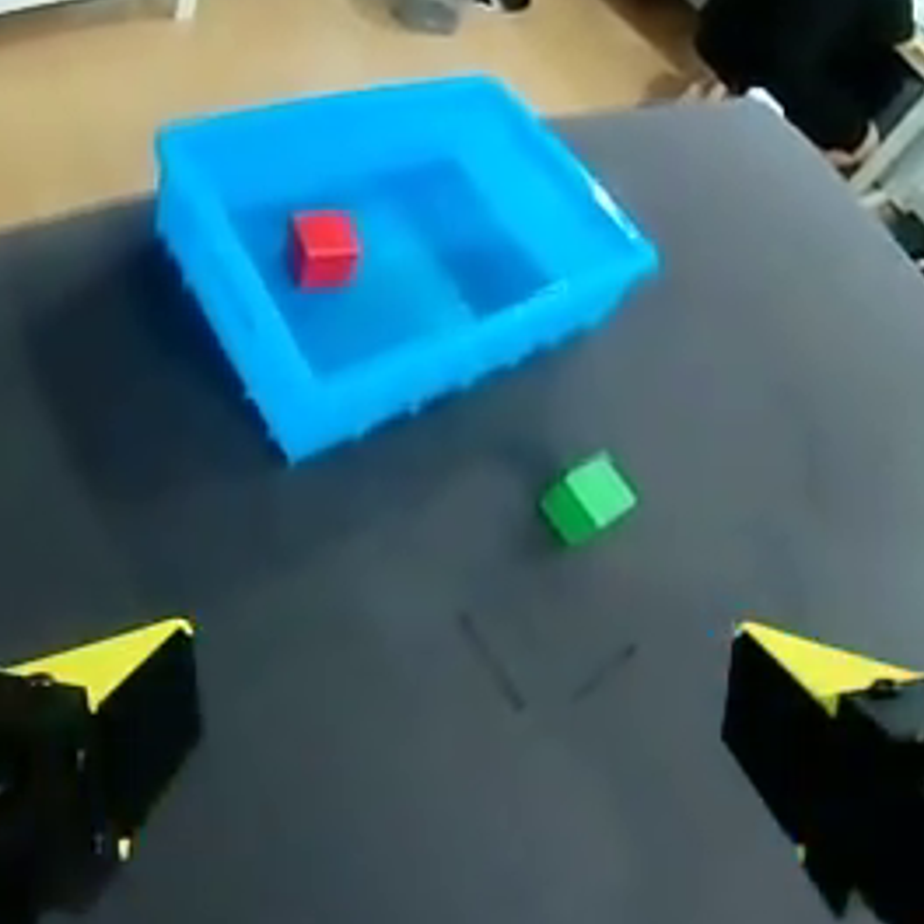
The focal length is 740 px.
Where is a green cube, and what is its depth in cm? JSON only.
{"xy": [586, 505], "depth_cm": 34.4}
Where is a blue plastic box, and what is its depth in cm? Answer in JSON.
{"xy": [502, 253], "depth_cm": 45.9}
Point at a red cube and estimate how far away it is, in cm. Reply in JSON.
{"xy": [323, 229], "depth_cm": 37.4}
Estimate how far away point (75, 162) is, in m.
1.29
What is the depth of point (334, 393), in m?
0.28
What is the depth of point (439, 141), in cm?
46.4
